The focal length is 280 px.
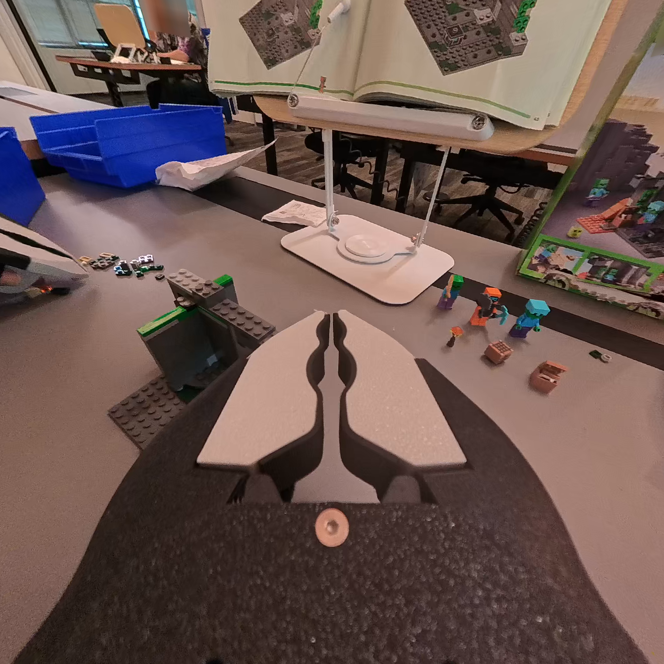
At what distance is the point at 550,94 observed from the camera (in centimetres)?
23.6

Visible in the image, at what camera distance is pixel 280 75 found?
11.90 inches

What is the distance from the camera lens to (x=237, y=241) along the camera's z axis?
16.75 inches

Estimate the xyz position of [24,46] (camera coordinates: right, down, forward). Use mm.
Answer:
(-5201, -4822, 4705)

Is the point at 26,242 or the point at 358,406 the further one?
the point at 26,242

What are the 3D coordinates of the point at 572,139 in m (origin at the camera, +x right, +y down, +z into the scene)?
(1.086, -0.868, 1.256)

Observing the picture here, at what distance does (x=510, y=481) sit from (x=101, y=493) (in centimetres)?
23.4

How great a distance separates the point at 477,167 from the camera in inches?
57.23

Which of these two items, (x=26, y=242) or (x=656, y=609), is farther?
(x=26, y=242)

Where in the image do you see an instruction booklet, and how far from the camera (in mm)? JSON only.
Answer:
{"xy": [395, 46], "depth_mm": 248}

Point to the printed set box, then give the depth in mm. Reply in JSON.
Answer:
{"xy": [610, 222], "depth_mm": 314}

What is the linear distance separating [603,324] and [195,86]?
157.26 inches

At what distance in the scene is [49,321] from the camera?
0.288 metres

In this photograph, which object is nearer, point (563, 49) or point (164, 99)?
point (563, 49)

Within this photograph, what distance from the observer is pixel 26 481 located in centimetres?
18.3

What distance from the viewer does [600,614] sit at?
1.70 inches

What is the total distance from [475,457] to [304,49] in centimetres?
39.7

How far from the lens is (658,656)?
0.461ft

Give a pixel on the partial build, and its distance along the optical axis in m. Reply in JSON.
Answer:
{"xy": [201, 330], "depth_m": 0.219}

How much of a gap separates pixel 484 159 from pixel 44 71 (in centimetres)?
440.4
